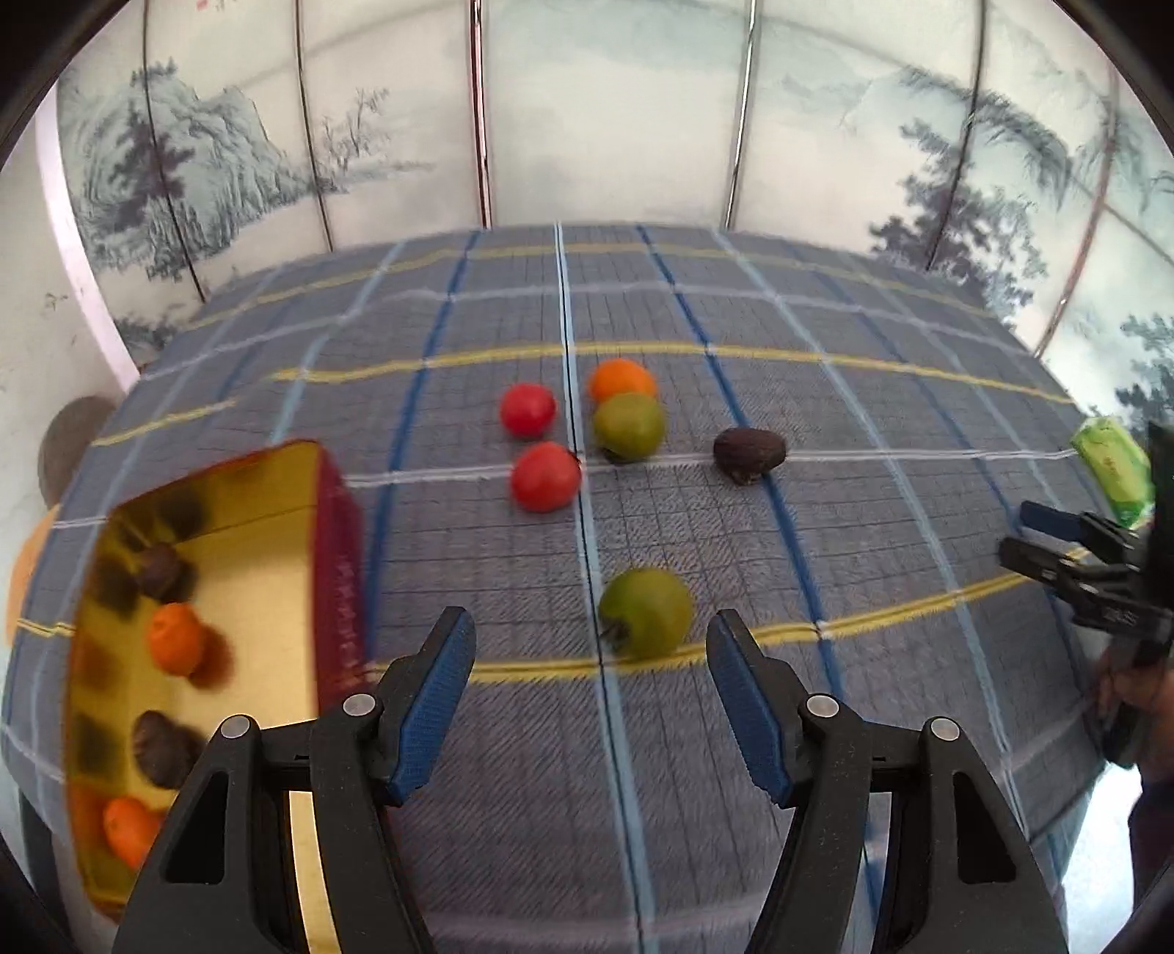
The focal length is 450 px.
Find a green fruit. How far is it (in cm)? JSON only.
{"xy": [646, 610], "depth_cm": 15.9}
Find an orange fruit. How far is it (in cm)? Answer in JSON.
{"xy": [621, 380], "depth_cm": 24.5}
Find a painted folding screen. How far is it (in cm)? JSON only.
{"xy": [587, 110], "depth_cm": 59.8}
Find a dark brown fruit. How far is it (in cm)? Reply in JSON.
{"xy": [749, 453], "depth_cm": 22.0}
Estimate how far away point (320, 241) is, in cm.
87.2
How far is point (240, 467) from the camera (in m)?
0.178
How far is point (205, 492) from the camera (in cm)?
18.0
